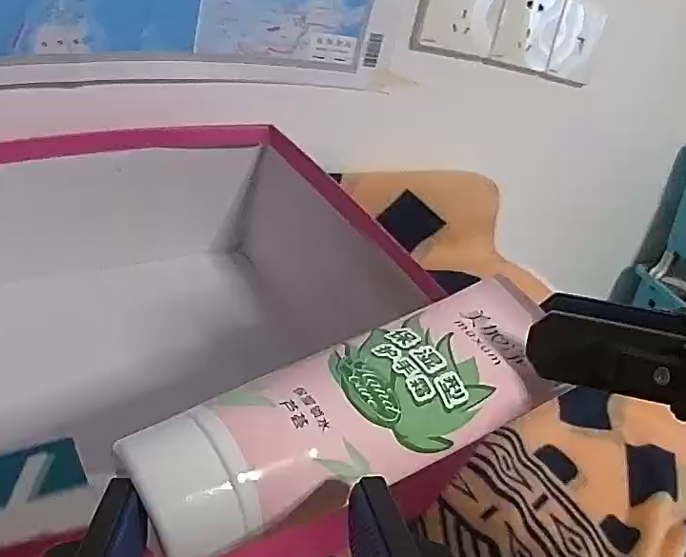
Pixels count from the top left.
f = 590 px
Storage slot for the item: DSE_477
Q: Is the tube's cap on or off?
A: The tube's white cap is on.
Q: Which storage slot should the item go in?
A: The item should go in slot DSE_477.
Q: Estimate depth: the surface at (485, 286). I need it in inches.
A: The range from the camera to the surface at (485, 286) is 7.1 inches.
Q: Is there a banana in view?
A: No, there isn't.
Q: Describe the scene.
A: A pink and white tube with green leaf artwork rests across the edge of an open box with a pink rim. Behind it are orange patterned fabric, a white wall with socket plates, and part of a map. Dark gripper parts show at the bottom, and another black device is by the tube's far end.
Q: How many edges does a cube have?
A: A cube has twelve edges.
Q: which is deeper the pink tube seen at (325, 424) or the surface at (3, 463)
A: Depth comparison of the pink tube seen at (325, 424) and the surface at (3, 463): the farther is the surface at (3, 463).
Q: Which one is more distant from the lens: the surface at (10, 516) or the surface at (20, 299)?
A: When the surface at (10, 516) and the surface at (20, 299) are compared by camera distance, the farther is the surface at (20, 299).
